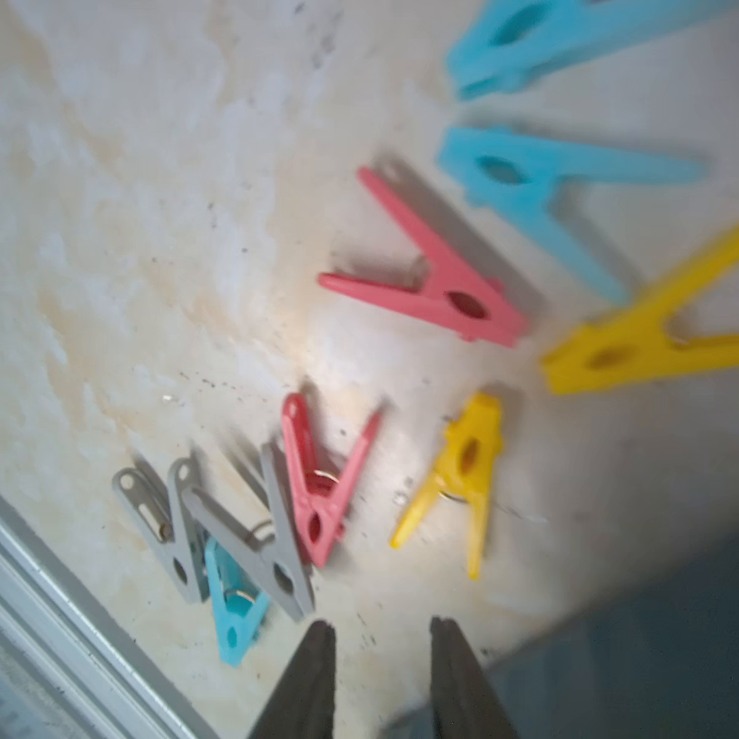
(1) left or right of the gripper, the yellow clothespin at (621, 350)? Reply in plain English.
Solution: Looks like right.
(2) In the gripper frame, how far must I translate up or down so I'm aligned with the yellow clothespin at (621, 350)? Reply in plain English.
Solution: The gripper should go 50 mm up.
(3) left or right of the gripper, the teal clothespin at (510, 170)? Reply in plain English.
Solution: Looks like right.
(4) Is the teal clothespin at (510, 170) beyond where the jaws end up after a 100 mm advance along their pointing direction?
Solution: Nope
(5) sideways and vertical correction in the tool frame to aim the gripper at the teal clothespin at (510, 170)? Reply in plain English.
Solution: Move 28 mm right and 86 mm up.
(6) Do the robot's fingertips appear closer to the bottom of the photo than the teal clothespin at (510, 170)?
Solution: Yep.
